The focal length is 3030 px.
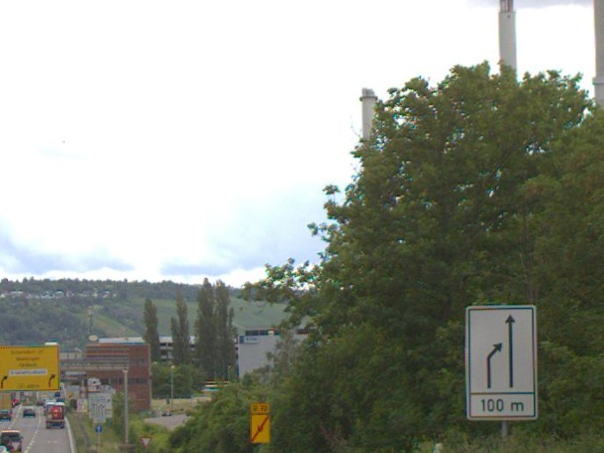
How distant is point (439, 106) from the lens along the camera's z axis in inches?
3136

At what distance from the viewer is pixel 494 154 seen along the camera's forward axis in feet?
264

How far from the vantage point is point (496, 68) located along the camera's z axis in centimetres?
7952

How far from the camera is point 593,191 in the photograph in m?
67.9
